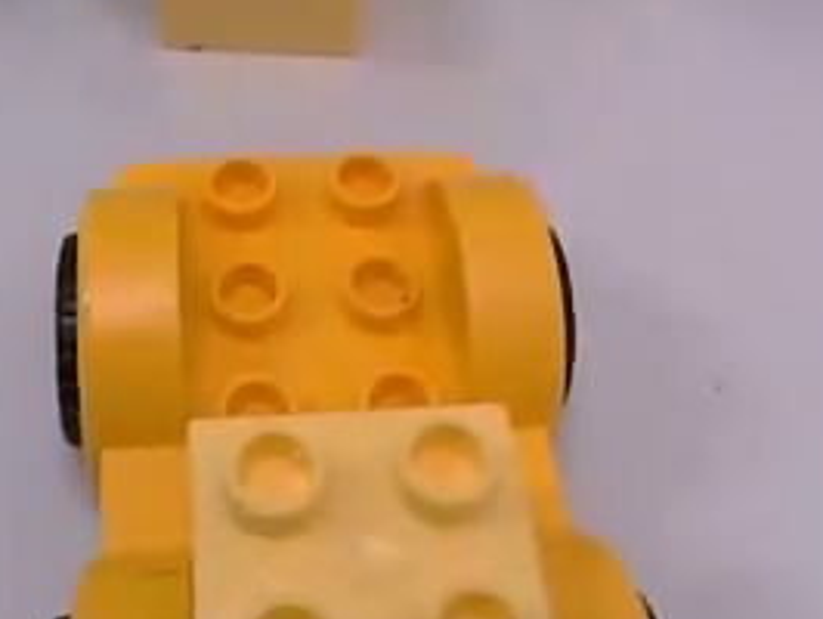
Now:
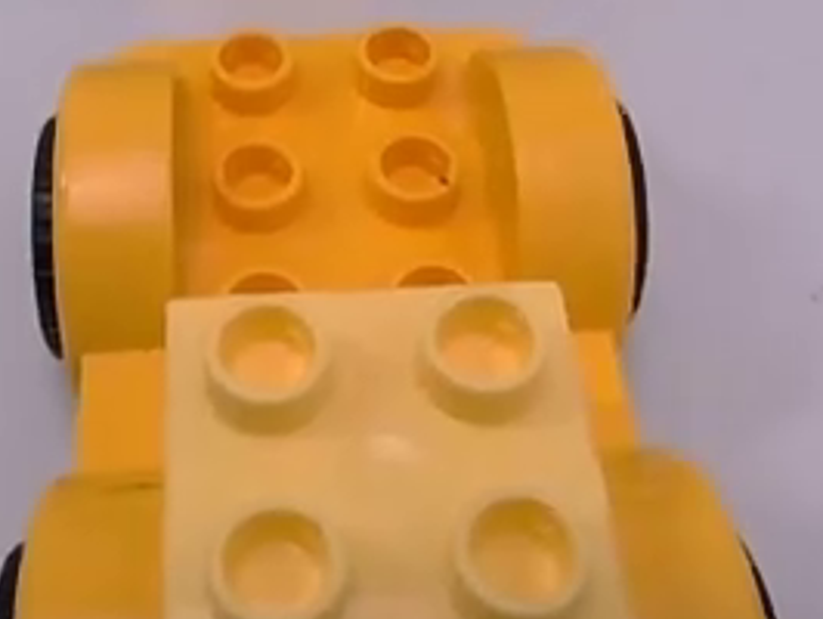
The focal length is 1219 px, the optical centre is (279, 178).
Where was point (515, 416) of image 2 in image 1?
[471, 520]
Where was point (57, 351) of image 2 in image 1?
[75, 442]
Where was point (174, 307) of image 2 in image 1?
[196, 427]
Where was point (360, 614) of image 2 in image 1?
out of view
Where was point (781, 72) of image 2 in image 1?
[691, 178]
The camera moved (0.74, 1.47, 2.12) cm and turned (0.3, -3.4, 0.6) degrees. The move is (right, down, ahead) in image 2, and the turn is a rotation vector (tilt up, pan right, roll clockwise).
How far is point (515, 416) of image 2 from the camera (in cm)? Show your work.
In image 1: (471, 520)
Lens distortion: small
Without the rotation = (471, 520) rotated by (-0.3, 3.4, -0.6) degrees = (550, 528)
Parallax in y = 528 - 416 = 112 px
Pixels from centre = 528 - 178 = 350 px
Depth = (focal length * move down - pixels from centre * move ahead) / parallax = (1219 * 1.47 - 350 * 2.12) / 112 = (1791.93 - 742) / 112 = 1049.93 / 112 = 9.4 cm
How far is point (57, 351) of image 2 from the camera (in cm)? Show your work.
In image 1: (75, 442)
Lens distortion: small
Without the rotation = (75, 442) rotated by (-0.3, 3.4, -0.6) degrees = (151, 448)
Parallax in y = 448 - 351 = 97 px
Pixels from centre = 448 - 178 = 270 px
Depth = (focal length * move down - pixels from centre * move ahead) / parallax = (1219 * 1.47 - 270 * 2.12) / 97 = (1791.93 - 572.4) / 97 = 1219.53 / 97 = 12.6 cm
